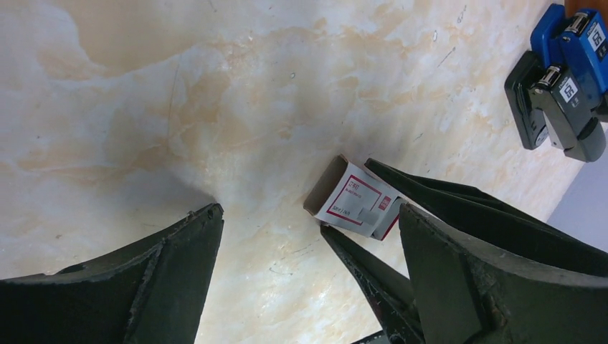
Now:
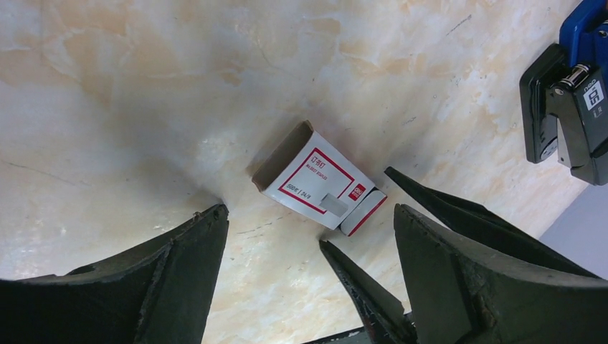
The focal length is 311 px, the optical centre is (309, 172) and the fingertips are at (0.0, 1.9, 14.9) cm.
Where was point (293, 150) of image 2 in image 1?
[334, 179]
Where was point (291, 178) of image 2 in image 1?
[335, 201]
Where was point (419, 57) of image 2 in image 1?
[419, 87]
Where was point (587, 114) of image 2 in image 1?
[566, 106]
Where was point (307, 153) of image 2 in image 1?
[346, 179]
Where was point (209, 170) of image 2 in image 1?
[271, 205]
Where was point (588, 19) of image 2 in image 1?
[552, 27]
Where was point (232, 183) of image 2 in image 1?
[288, 212]
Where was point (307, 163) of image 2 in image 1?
[346, 188]
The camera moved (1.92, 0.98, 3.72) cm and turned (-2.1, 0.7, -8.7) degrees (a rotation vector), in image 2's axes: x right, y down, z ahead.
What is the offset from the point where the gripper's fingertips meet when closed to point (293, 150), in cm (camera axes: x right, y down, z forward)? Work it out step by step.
Same point in image 1: (334, 179)
Lens distortion: small
Without the rotation = (334, 179) rotated by (2.1, -0.7, 8.7) degrees = (330, 171)
Disparity in x = 330 − 293 = 37 px
Pixels from centre = 330 − 309 = 21 px
Depth = (focal length × move right − pixels from centre × move ahead) / disparity = (311 × 1.92 − 21 × 3.72) / 37 = (597.12 − 78.12) / 37 = 519 / 37 = 14.0 cm
Right of the camera = (x − centre x) × depth / focal length = (293 − 309) × 14.0 / 311 = -0.7 cm
Down from the camera = (y − centre y) × depth / focal length = (150 − 172) × 14.0 / 311 = -1.0 cm
From the fingertips = (right, down, depth) − fingertips = (-0.7, -1.0, 14.0) − (0.0, 1.9, 14.9) = (-0.7, -2.9, -0.9) cm
Between the fingers? no
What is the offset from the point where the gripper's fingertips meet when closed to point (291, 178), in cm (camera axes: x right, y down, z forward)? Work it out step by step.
Same point in image 1: (335, 201)
Lens distortion: small
Without the rotation = (335, 201) rotated by (2.1, -0.7, 8.7) degrees = (327, 193)
Disparity in x = 327 − 291 = 36 px
Pixels from centre = 327 − 309 = 18 px
Depth = (focal length × move right − pixels from centre × move ahead) / disparity = (311 × 1.92 − 18 × 3.72) / 36 = (597.12 − 66.96) / 36 = 530.16 / 36 = 14.7 cm
Right of the camera = (x − centre x) × depth / focal length = (291 − 309) × 14.7 / 311 = -0.9 cm
Down from the camera = (y − centre y) × depth / focal length = (178 − 172) × 14.7 / 311 = 0.3 cm
From the fingertips = (right, down, depth) − fingertips = (-0.9, 0.3, 14.7) − (0.0, 1.9, 14.9) = (-0.9, -1.6, -0.2) cm
Between the fingers? maybe
